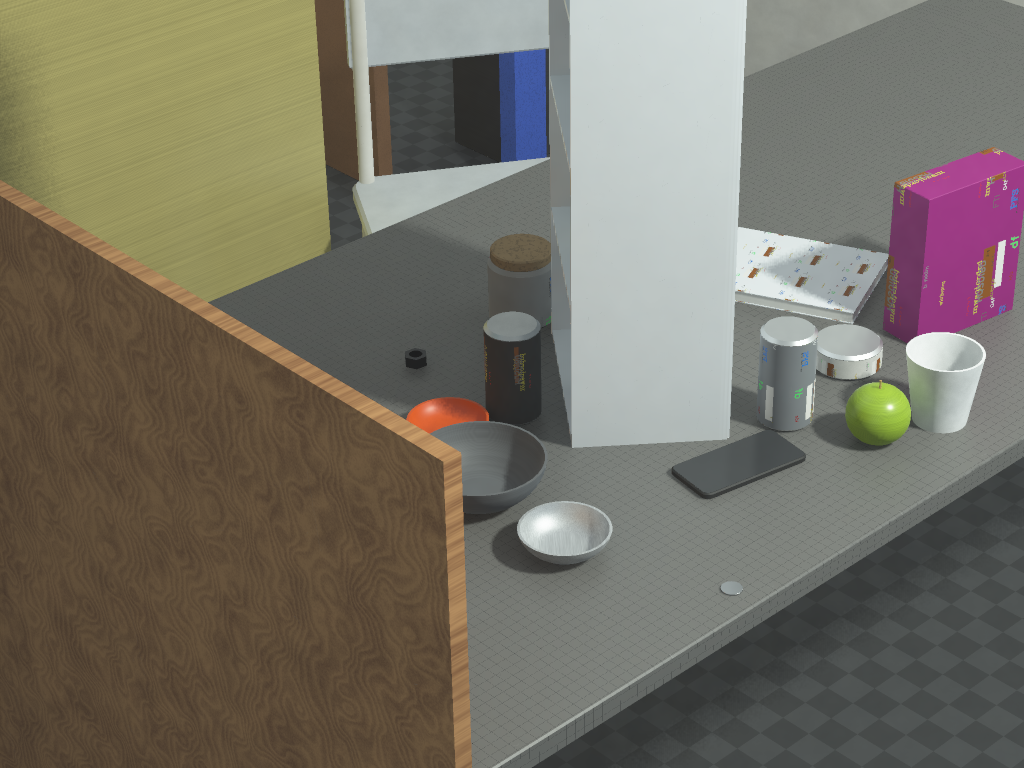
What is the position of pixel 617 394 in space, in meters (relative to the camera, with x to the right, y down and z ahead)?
(0.120, 0.012, 2.525)

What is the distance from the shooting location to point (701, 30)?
2.301 m

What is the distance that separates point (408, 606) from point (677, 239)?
0.632 metres

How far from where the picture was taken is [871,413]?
2510 millimetres

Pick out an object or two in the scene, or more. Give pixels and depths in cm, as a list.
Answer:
- bowl [495,463]: 251.1 cm

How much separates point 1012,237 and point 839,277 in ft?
0.760

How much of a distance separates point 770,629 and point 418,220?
3.377ft

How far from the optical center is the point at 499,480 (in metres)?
2.495

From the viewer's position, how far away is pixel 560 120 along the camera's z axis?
2.491 m

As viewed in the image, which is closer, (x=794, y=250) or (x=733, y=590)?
(x=733, y=590)

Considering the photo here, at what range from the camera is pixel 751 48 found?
538.5 centimetres

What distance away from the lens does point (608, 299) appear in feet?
8.069

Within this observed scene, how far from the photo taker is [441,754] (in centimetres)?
203.8

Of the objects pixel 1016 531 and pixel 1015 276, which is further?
pixel 1016 531

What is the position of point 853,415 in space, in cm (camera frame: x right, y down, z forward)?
(38.9, 3.6, 252.5)

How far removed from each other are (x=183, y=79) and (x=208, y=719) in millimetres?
1575

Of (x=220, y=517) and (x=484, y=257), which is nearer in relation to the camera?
(x=220, y=517)

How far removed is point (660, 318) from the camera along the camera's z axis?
247.7cm
